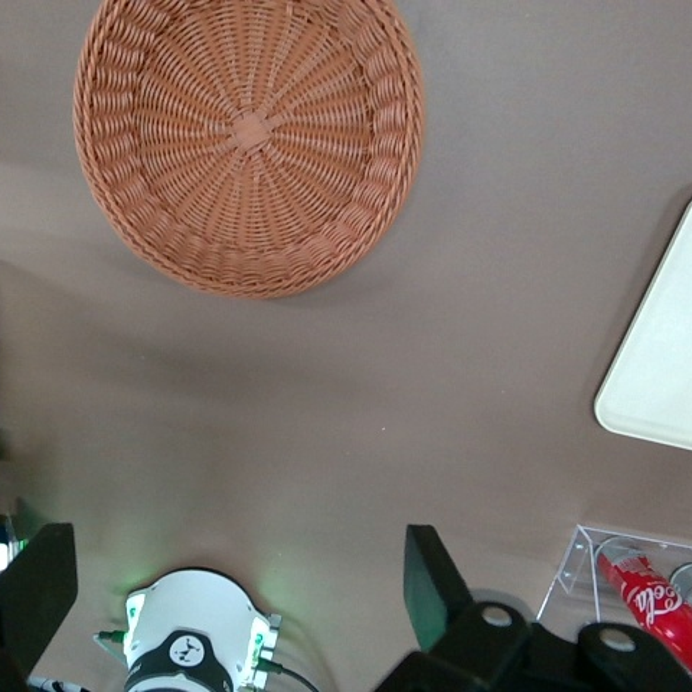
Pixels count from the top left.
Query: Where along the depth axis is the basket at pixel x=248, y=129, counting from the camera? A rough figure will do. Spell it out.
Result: five hundred seven millimetres
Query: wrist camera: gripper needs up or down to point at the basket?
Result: up
